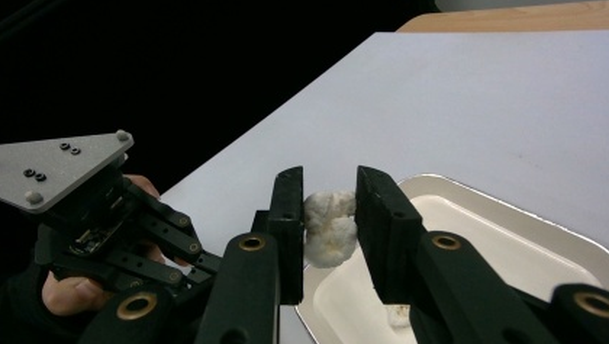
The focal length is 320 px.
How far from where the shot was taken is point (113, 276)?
0.187 metres

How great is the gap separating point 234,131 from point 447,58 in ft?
2.353

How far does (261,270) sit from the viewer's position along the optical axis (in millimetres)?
60

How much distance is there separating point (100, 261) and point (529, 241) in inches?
10.45

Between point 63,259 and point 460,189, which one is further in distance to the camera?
point 460,189

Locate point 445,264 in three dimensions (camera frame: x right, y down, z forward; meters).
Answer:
(0.028, 0.018, 0.061)

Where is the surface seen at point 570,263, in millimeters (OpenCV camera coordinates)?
(150, 51, 176)

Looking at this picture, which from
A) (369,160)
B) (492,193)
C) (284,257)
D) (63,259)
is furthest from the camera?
(369,160)

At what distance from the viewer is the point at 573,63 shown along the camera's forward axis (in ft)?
0.945

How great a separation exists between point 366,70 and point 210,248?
0.350m

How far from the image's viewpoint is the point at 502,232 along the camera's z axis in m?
0.207

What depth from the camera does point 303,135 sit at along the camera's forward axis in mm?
444

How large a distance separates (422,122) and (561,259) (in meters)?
0.188

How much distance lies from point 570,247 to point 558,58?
0.722 feet

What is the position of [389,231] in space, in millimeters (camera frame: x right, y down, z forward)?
(20, 14, 74)

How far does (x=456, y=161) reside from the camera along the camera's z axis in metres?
0.274

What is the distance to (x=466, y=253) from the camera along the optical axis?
0.065 m

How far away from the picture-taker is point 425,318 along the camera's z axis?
0.219 ft

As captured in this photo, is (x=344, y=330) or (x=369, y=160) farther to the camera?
(x=369, y=160)

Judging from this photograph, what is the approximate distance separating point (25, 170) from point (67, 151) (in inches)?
0.79

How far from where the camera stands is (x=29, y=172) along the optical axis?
6.38 inches

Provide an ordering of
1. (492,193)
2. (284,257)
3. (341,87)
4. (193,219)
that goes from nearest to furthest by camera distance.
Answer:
(284,257)
(492,193)
(193,219)
(341,87)
